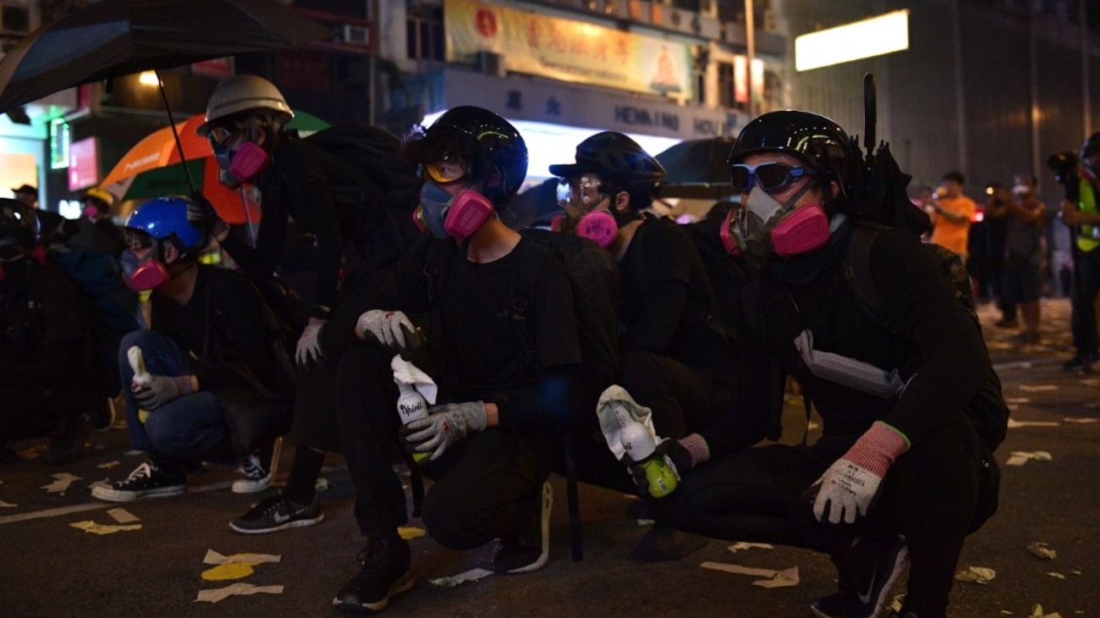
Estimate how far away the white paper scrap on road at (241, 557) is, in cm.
401.6
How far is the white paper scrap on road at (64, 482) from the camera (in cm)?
559.2
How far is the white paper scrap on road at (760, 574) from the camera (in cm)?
369.9
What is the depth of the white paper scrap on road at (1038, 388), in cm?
854.7
